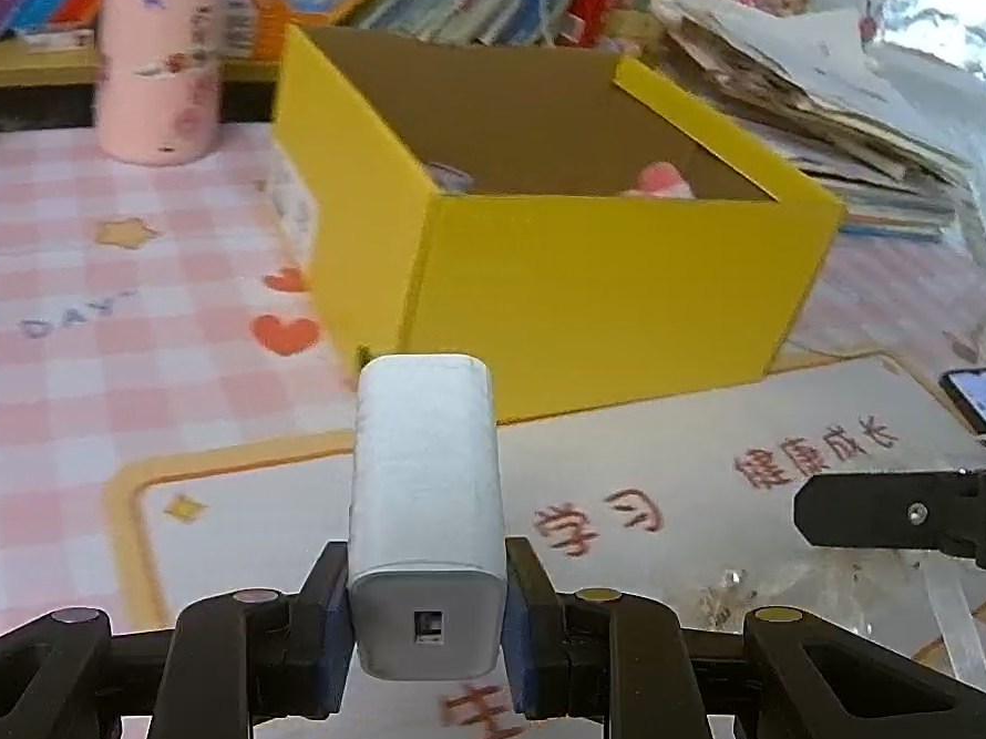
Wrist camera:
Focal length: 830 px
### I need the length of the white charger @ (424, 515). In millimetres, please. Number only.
58

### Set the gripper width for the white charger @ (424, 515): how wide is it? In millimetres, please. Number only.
24

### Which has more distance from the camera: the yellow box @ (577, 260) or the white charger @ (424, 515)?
yellow box

